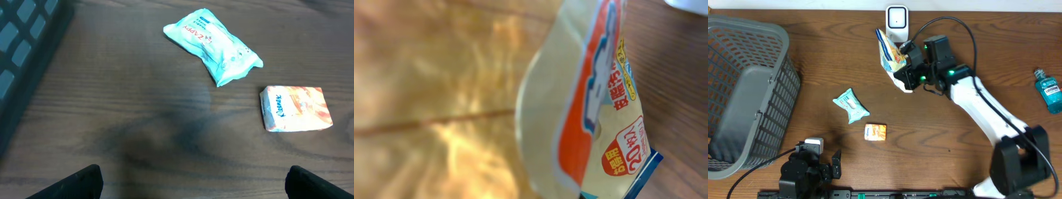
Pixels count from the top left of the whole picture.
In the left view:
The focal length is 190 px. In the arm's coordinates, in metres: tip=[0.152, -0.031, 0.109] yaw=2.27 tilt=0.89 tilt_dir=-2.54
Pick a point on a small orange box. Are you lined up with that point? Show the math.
Small orange box: at (296, 107)
Spot straight below the gripper: (177, 187)
Gap right in the image ≈ 0.136 m
Gap up in the image ≈ 0.087 m
Image right, in the arm's axes = (cos(yaw), sin(yaw)) = (cos(2.27), sin(2.27)) = (-0.644, 0.765)
Image up, in the arm's axes = (-sin(yaw), cos(yaw)) = (-0.765, -0.644)
Move = gap right × image right + gap up × image up = 0.136 × (-0.644, 0.765) + 0.087 × (-0.765, -0.644) = (-0.154, 0.048) m
Goal = tip + move = (0.152, -0.031) + (-0.154, 0.048) = (-0.002, 0.017) m
Distance to move = √((-0.154)² + 0.048²) = 0.161 m
Lined up (within 0.02 m)? 0.161 ≥ 0.02, so no
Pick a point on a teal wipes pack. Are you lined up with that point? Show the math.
Teal wipes pack: at (213, 44)
Spot straight below the gripper: (177, 187)
Gap right in the image ≈ 0.037 m
Gap up in the image ≈ 0.166 m
Image right, in the arm's axes = (cos(yaw), sin(yaw)) = (cos(2.27), sin(2.27)) = (-0.644, 0.765)
Image up, in the arm's axes = (-sin(yaw), cos(yaw)) = (-0.765, -0.644)
Move = gap right × image right + gap up × image up = 0.037 × (-0.644, 0.765) + 0.166 × (-0.765, -0.644) = (-0.151, -0.079) m
Goal = tip + move = (0.152, -0.031) + (-0.151, -0.079) = (0.001, -0.110) m
Distance to move = √((-0.151)² + (-0.079)²) = 0.170 m
Lined up (within 0.02 m)? 0.170 ≥ 0.02, so no
